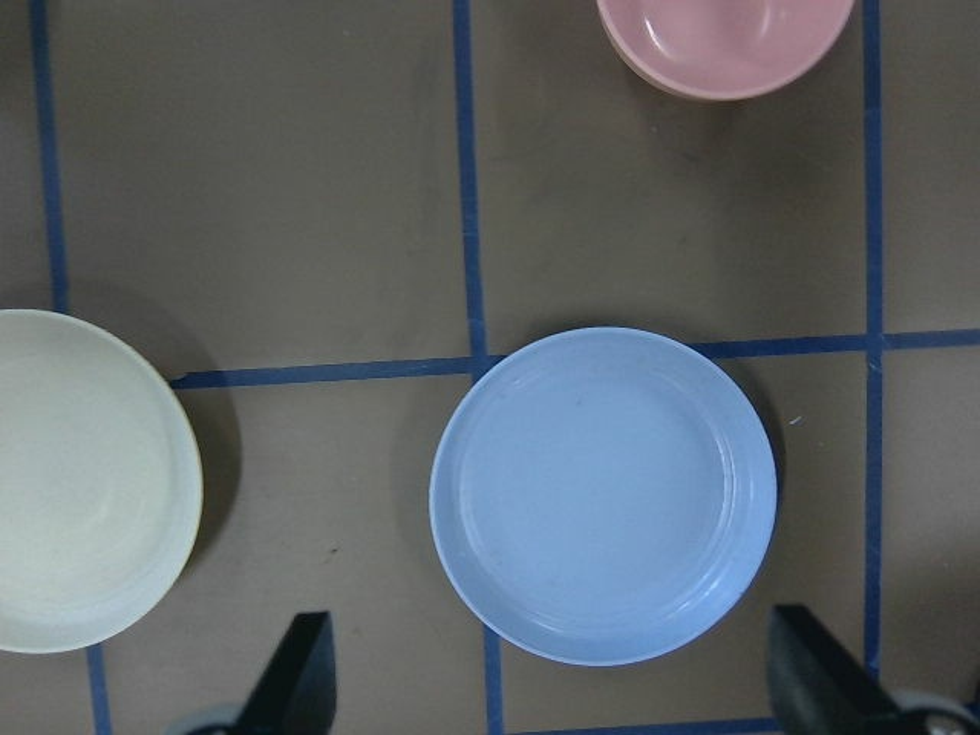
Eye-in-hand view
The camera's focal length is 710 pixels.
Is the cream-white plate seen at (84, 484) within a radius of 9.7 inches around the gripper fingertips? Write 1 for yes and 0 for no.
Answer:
0
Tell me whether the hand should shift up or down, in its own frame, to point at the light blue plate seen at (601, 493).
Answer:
In gripper coordinates, pointing straight at the light blue plate seen at (601, 493) requires the gripper to move down.
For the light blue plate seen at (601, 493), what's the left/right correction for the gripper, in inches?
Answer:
2.1 inches right to line up with the light blue plate seen at (601, 493).
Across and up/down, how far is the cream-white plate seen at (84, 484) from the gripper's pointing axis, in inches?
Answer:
The in-plane displacement from the gripper axis to the cream-white plate seen at (84, 484) amounts to 10.1 inches left and 1.6 inches down.
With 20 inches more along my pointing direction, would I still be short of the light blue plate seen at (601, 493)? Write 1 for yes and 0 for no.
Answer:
0
